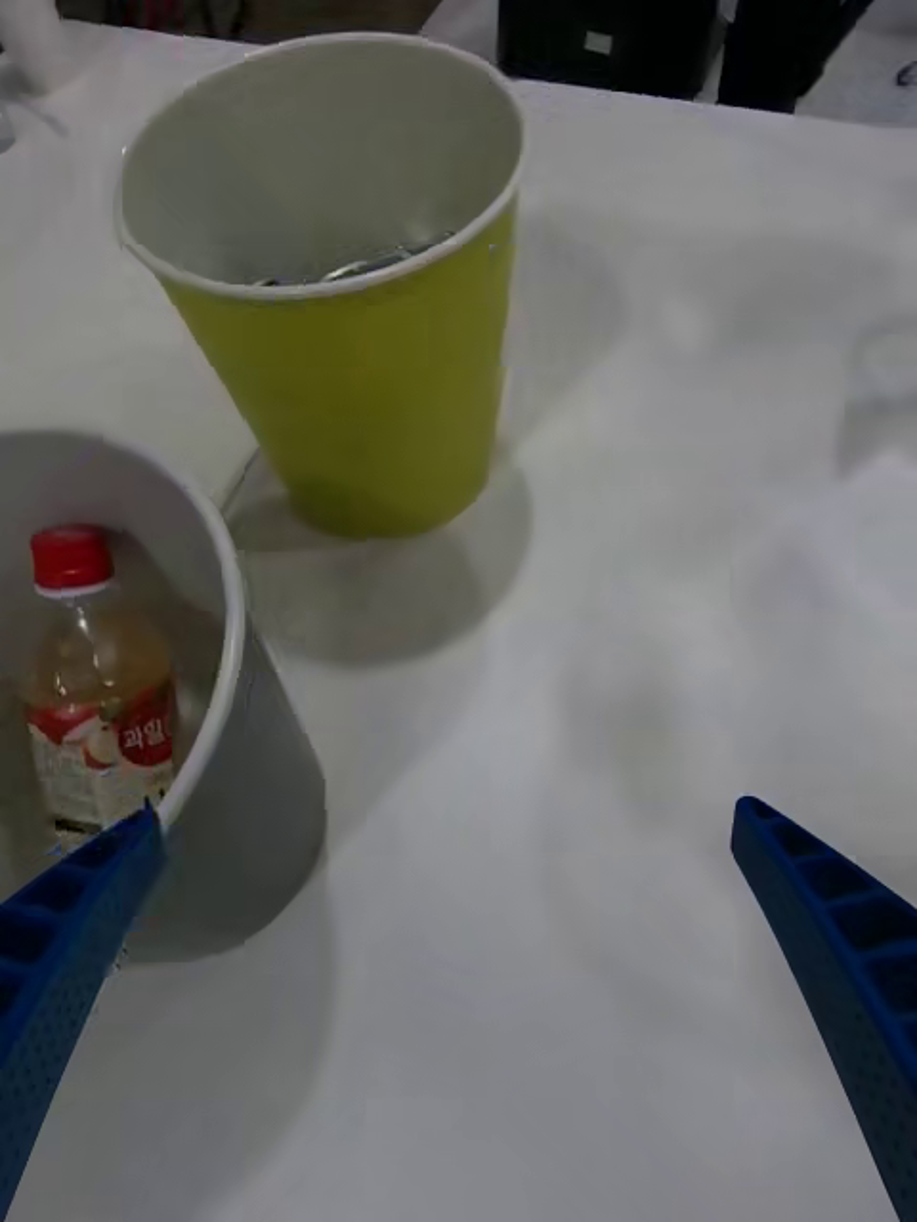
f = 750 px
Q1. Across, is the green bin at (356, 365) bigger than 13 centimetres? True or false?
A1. true

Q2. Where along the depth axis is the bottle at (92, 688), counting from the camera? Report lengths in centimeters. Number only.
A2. 33.8

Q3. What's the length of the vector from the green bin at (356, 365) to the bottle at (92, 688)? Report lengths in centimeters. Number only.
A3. 19.5

